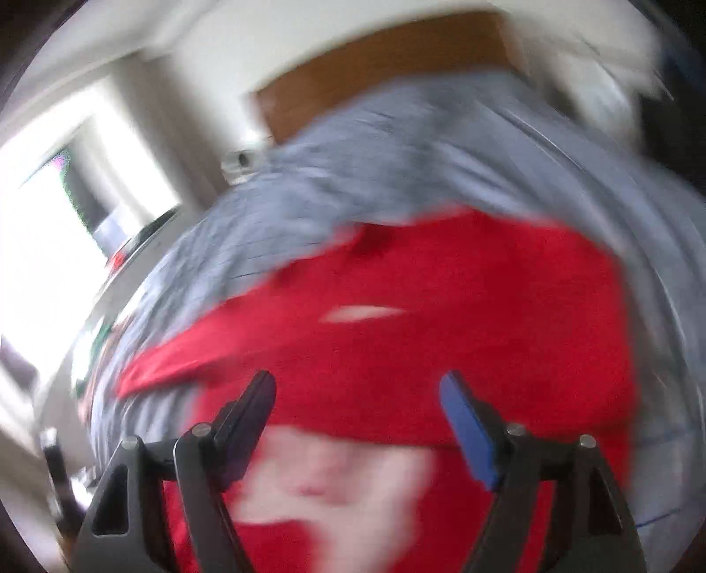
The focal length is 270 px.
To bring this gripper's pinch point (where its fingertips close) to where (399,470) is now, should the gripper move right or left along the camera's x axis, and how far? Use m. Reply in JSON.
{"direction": "right", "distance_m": 0.023}

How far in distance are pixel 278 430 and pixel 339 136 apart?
124.3 cm

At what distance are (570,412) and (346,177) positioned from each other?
1.904ft

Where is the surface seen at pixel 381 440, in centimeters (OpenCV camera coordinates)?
(1.5, 8.3, 14.8)

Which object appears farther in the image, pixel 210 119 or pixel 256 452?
pixel 210 119

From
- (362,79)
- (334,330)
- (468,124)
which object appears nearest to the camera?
(334,330)

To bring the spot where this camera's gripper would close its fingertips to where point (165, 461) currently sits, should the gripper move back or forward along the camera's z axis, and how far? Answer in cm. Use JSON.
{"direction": "back", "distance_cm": 7.4}

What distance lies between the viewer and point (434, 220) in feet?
0.932

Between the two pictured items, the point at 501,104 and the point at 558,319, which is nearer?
the point at 558,319

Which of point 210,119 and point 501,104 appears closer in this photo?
point 501,104

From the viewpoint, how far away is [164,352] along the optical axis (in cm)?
33.6

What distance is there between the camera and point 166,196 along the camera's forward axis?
1888 mm

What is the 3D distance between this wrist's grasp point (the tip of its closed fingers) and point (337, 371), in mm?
70

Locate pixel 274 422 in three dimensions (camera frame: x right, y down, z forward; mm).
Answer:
(-63, 91, 186)

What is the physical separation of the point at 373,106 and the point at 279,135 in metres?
0.949

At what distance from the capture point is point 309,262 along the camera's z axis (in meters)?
0.333

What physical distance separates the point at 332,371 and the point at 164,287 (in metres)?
0.620

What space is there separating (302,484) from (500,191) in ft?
1.171

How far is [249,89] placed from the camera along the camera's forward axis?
1504mm

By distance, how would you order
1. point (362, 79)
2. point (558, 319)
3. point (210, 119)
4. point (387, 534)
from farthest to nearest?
point (210, 119) → point (362, 79) → point (558, 319) → point (387, 534)

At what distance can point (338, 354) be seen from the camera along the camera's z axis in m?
0.207

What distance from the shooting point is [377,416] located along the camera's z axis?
0.160 meters

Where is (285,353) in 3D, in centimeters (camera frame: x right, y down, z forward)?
(-6.4, 4.5, 23.2)

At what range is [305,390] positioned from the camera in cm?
19.5

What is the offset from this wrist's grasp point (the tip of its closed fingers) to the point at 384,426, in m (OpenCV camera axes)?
(0.016, 0.039, 0.025)

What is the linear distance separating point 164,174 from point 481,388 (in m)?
2.690

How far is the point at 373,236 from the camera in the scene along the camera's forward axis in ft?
1.019
